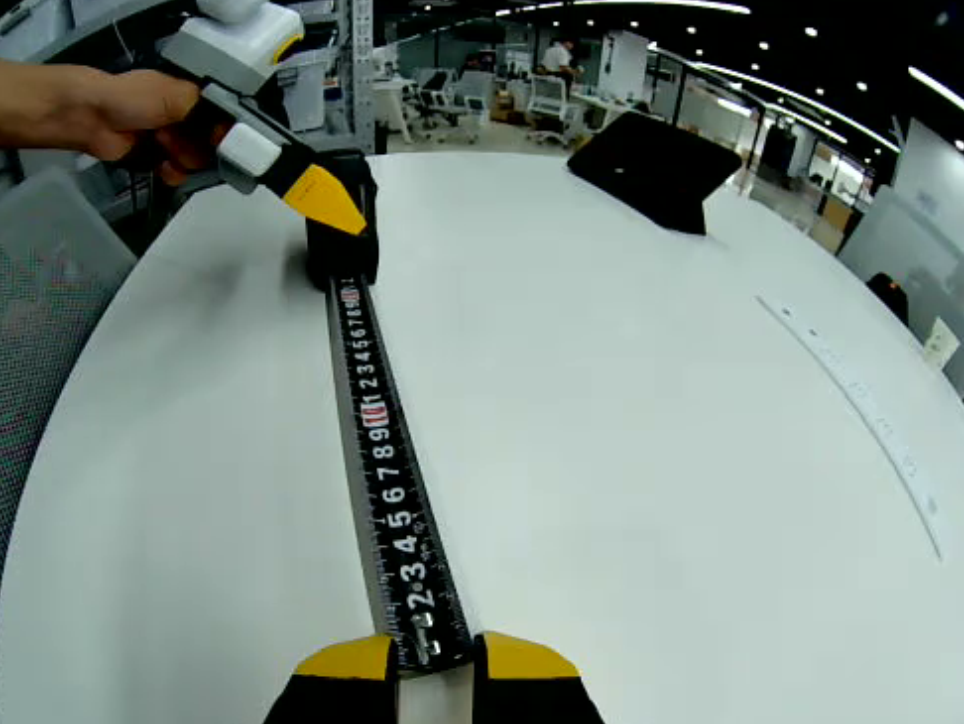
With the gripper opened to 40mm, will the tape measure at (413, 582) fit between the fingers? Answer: Yep
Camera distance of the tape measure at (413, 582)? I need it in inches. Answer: About 5in
